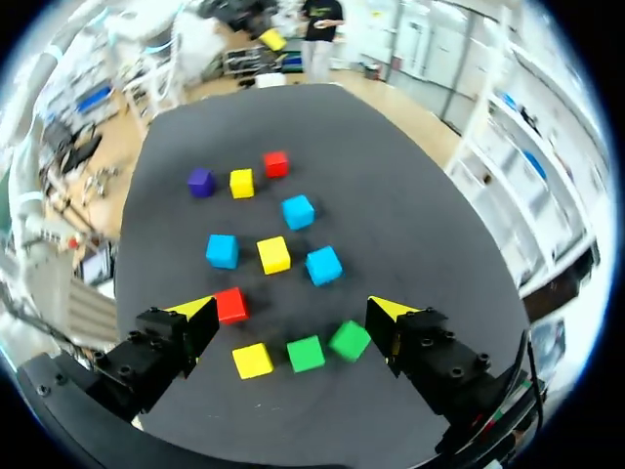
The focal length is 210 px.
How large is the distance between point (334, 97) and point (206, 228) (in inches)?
22.53

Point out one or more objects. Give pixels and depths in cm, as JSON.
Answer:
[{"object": "green cubes", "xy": [306, 354], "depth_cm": 16.7}, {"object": "yellow cube", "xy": [253, 360], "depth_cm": 15.9}, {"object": "red cube", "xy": [230, 304], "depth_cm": 18.7}]

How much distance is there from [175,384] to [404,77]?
4.556m

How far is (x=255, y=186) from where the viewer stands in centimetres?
31.8

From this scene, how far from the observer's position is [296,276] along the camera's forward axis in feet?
0.794

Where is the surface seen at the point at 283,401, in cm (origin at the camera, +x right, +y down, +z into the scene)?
(-1.6, 18.2, 16.0)

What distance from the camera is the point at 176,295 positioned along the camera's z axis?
8.36 inches

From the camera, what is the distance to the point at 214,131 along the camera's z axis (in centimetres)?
41.2

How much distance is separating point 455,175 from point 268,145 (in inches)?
60.21

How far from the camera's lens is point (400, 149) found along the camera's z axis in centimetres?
42.1

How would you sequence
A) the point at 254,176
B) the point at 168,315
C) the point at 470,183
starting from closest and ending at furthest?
1. the point at 168,315
2. the point at 254,176
3. the point at 470,183

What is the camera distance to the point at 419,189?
0.349 meters

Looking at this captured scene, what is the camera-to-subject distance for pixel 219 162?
0.348 meters

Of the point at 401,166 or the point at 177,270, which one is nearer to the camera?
the point at 177,270

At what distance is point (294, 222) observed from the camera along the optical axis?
262 mm

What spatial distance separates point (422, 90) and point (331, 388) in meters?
4.175

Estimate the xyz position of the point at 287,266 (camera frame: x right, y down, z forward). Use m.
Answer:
(-0.014, 0.045, 0.236)

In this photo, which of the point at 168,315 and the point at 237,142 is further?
the point at 237,142
